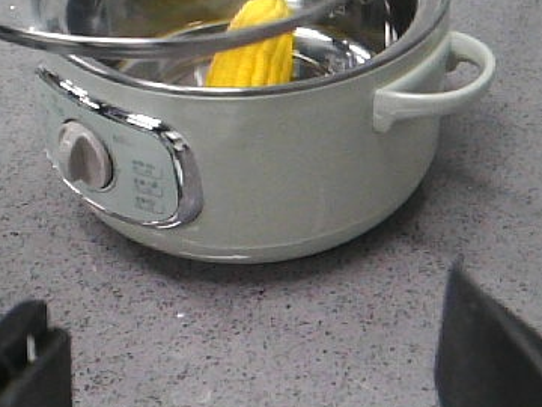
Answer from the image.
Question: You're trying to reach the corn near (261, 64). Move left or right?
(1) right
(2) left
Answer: 1

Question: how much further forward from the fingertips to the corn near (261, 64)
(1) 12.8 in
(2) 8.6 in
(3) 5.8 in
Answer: 1

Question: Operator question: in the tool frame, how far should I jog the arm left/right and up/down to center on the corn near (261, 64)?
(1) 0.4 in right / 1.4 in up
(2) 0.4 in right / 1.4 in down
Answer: 2

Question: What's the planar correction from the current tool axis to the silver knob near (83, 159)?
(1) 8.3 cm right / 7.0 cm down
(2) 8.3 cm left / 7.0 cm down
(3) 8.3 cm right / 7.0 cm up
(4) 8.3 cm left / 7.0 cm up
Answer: 2

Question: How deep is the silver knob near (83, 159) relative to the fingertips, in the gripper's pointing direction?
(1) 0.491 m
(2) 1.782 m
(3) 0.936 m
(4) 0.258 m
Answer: 4

